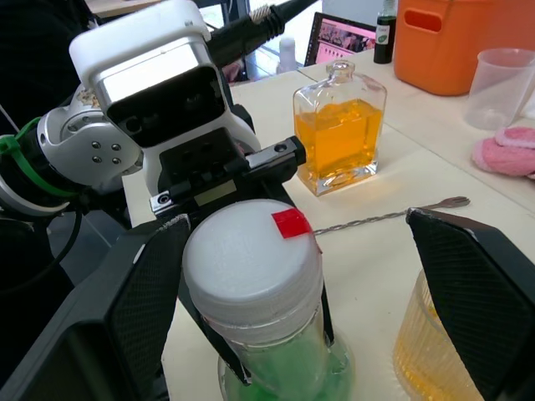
A gripper closing on the square bottle at pixel [340, 139] needs an opening of about 99 mm.
The real-world length of the square bottle at pixel [340, 139] comes to approximately 142 mm.
Measured in 3D, the distance from the square bottle at pixel [340, 139] to the long spoon at pixel [393, 215] is 101 mm.
